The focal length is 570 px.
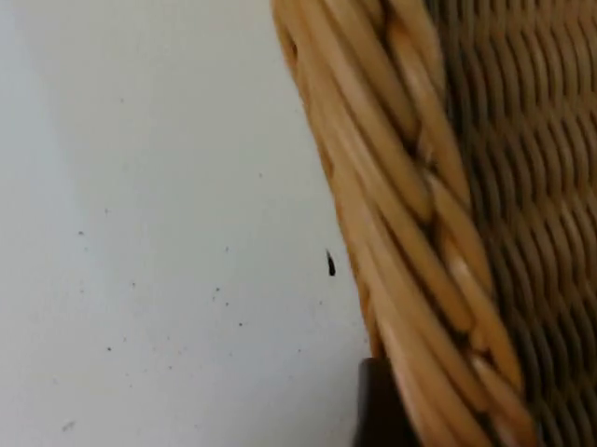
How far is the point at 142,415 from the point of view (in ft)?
0.418

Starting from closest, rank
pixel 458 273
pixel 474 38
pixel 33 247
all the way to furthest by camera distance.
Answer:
1. pixel 458 273
2. pixel 33 247
3. pixel 474 38

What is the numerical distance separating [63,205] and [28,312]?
0.023m

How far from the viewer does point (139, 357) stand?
0.127 m

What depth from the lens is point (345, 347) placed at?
0.148 meters

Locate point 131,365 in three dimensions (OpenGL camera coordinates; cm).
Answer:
(-3.8, -2.9, -12.7)

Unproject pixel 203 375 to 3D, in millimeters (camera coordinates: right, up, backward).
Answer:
(-23, -33, -133)

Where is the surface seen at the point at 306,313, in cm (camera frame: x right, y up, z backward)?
(0.1, -2.0, -14.4)

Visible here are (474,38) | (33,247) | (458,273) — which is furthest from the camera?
(474,38)

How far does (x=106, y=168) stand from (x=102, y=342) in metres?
0.038

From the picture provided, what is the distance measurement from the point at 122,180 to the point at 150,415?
0.173ft

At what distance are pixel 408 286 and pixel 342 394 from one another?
0.075 meters

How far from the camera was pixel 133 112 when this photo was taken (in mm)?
127

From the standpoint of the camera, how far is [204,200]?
133mm

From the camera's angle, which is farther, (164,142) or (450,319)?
(164,142)

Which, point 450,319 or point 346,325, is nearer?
point 450,319

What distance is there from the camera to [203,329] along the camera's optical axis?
0.133m

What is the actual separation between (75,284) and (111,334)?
0.013 meters

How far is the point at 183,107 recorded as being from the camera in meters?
0.132

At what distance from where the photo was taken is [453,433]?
0.269 ft

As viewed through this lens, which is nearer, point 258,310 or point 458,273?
point 458,273

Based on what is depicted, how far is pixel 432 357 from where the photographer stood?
0.267 ft

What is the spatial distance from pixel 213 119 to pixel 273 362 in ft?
0.198
